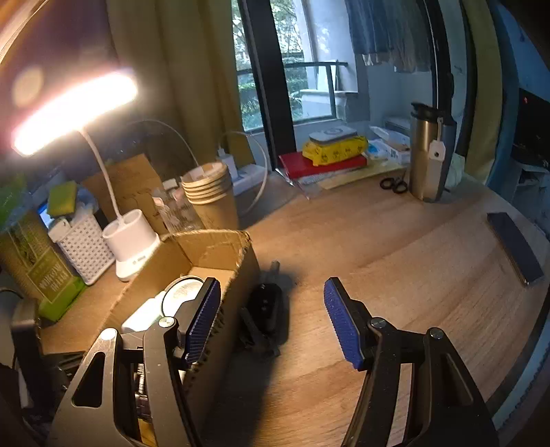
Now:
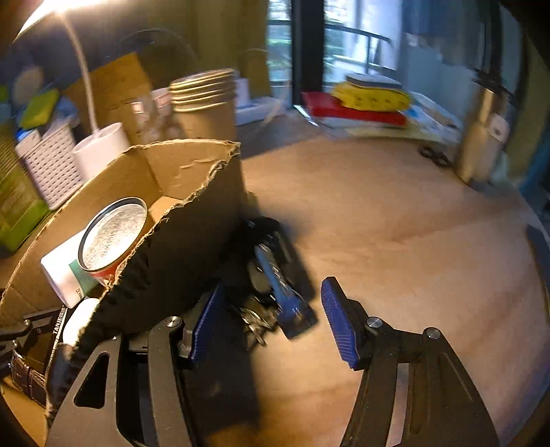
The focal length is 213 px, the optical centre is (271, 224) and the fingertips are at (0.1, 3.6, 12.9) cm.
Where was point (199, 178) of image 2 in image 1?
[228, 257]
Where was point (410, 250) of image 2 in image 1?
[375, 270]
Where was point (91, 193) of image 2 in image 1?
[145, 273]
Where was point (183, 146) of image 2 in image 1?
[208, 235]
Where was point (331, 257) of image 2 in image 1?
[320, 288]
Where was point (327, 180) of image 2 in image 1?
[310, 234]
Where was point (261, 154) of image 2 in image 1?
[257, 222]
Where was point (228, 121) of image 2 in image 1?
[232, 207]
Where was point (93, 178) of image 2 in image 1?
[138, 261]
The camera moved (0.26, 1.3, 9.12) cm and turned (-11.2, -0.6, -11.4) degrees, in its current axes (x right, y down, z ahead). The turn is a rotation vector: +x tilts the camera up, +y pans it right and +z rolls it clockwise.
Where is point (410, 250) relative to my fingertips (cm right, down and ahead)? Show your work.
Same point in image 1: (375, 270)
Lens distortion: too large to triangulate
Estimated depth ≈ 15.3 cm
Right of the camera ≈ 11.9 cm
Down from the camera ≈ 2.2 cm
From the fingertips = (right, down, depth) - fingertips = (11.9, 2.2, 15.3) - (0.1, 3.6, 12.9) = (11.8, -1.4, 2.4) cm
Between the fingers? no
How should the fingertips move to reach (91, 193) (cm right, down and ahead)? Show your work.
Same point in image 1: (145, 273)
Lens distortion: too large to triangulate
Estimated depth ≈ 13.6 cm
Right of the camera ≈ -16.0 cm
Down from the camera ≈ -2.8 cm
From the fingertips = (right, down, depth) - fingertips = (-16.0, -2.8, 13.6) - (0.1, 3.6, 12.9) = (-16.1, -6.4, 0.7) cm
Between the fingers? no
